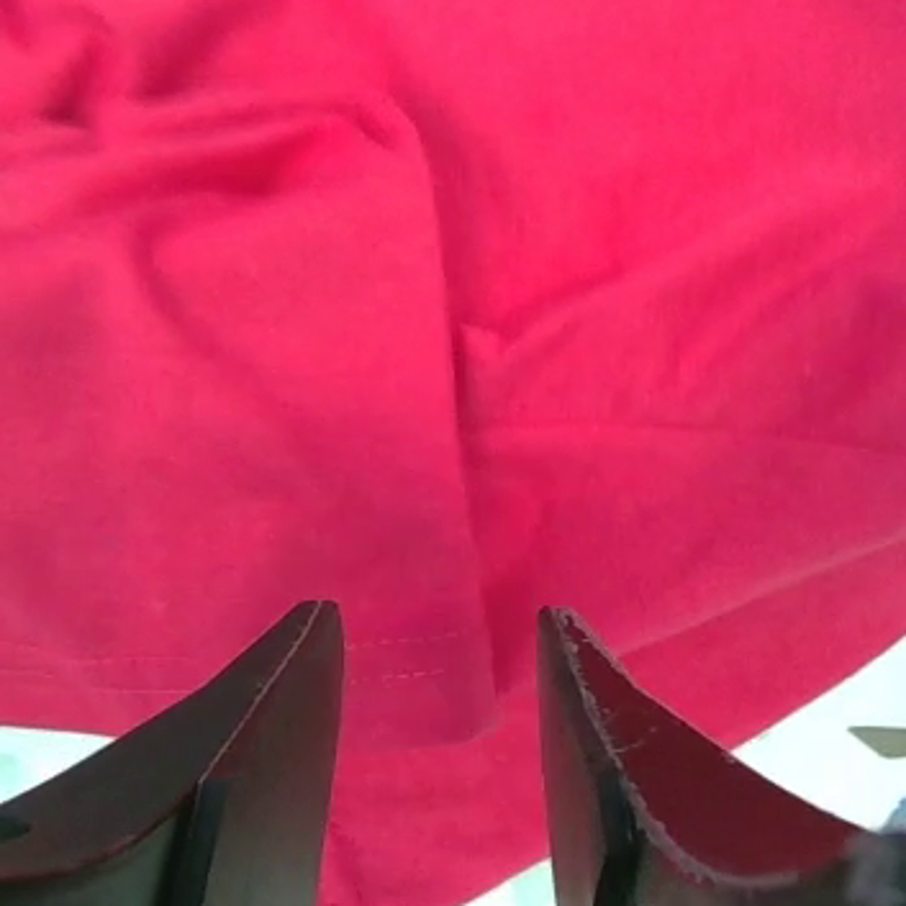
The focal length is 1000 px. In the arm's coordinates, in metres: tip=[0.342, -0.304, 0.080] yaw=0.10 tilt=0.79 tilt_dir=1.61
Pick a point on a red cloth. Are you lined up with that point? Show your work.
Red cloth: at (666, 234)
Spot straight below the gripper: (430, 570)
Offset right in the picture: about 0.050 m
Offset up in the picture: about 0.068 m
Picture right, in the arm's axes = (cos(yaw), sin(yaw)) = (cos(0.10), sin(0.10)) = (0.995, 0.100)
Picture up, in the arm's axes = (-sin(yaw), cos(yaw)) = (-0.100, 0.995)
Move = offset right * picture right + offset up * picture up = 0.050 * (0.995, 0.100) + 0.068 * (-0.100, 0.995) = (0.043, 0.073) m
Target = tip + move = (0.342, -0.304) + (0.043, 0.073) = (0.385, -0.231) m
Length of the move = sqrt(0.043^2 + 0.073^2) = 0.085 m
Lined up (within 0.02 m)? 0.085 >= 0.02, so no
